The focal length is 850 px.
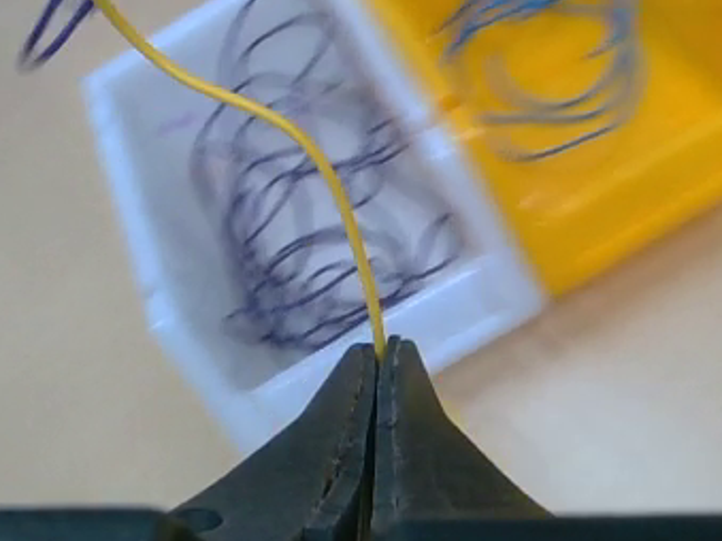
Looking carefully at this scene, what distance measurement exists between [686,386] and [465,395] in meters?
0.080

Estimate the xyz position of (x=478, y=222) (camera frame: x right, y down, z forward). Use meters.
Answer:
(0.040, -0.016, 0.282)

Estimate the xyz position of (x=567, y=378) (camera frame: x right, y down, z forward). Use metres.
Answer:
(0.075, 0.039, 0.303)

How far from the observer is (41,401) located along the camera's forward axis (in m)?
0.393

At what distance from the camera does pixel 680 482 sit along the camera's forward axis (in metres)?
0.272

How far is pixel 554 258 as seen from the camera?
284mm

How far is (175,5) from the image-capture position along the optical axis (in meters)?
0.496

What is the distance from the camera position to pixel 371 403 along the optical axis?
0.112m

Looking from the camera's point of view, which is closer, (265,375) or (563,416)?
(563,416)

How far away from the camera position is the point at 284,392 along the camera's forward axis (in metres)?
0.296

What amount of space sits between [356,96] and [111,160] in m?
0.120

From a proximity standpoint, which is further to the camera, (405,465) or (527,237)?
(527,237)

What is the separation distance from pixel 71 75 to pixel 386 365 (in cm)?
43.0

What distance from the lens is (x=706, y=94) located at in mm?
333

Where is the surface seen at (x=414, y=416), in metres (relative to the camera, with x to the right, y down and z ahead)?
(0.007, 0.018, 0.106)

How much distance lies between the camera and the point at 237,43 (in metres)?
0.367

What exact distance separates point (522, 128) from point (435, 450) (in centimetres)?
28.4

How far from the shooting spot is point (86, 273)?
1.379 feet

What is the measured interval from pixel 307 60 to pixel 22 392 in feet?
0.665

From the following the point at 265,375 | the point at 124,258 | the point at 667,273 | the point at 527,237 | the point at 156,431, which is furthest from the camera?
the point at 124,258

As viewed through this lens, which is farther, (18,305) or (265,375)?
(18,305)

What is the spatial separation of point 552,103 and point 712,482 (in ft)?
0.560

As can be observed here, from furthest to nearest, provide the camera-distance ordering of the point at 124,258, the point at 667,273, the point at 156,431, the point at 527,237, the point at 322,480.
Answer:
the point at 124,258
the point at 156,431
the point at 667,273
the point at 527,237
the point at 322,480
